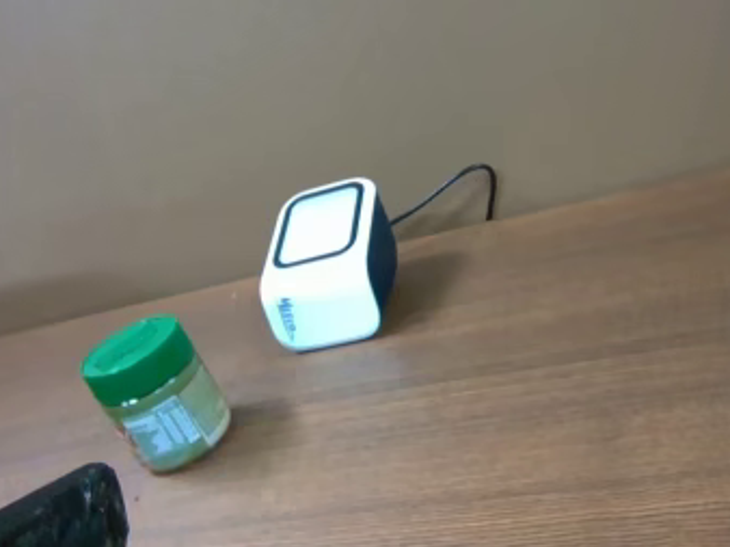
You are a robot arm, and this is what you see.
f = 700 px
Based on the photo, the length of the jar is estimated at 0.097 m.
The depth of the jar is 0.426 m.
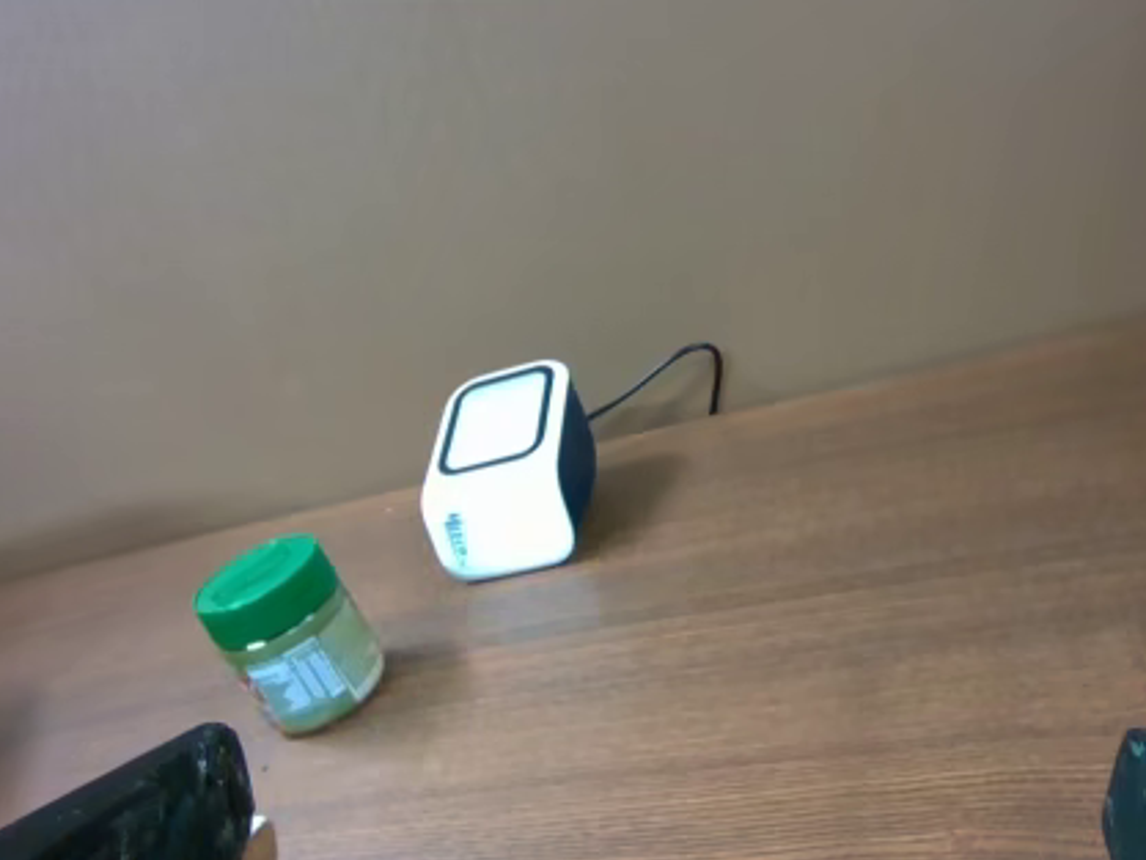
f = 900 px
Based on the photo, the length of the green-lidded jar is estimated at 0.096 m.
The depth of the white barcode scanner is 0.523 m.
